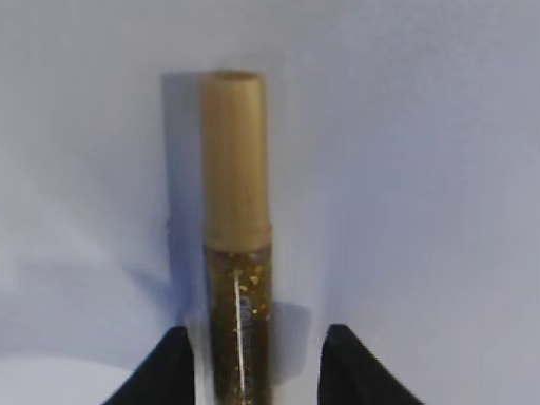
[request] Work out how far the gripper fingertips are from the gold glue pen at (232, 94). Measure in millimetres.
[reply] around 59 mm
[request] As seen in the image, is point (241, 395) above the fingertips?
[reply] no
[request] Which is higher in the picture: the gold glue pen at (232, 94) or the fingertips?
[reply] the gold glue pen at (232, 94)
